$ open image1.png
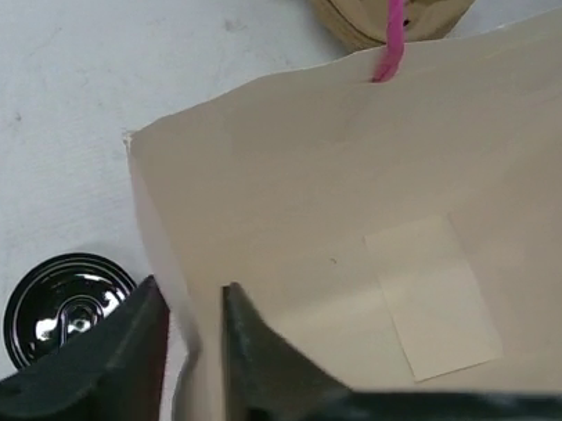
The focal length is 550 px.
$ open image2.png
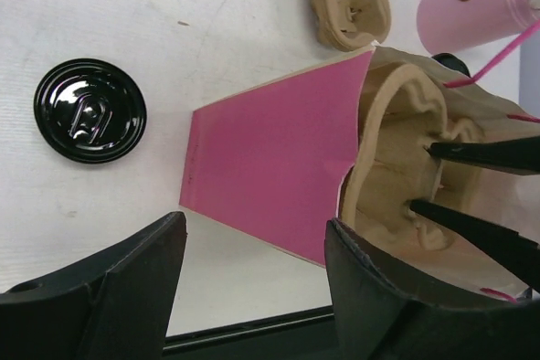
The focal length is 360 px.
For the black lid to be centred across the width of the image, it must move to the right.
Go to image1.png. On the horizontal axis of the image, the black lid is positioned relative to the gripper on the left.
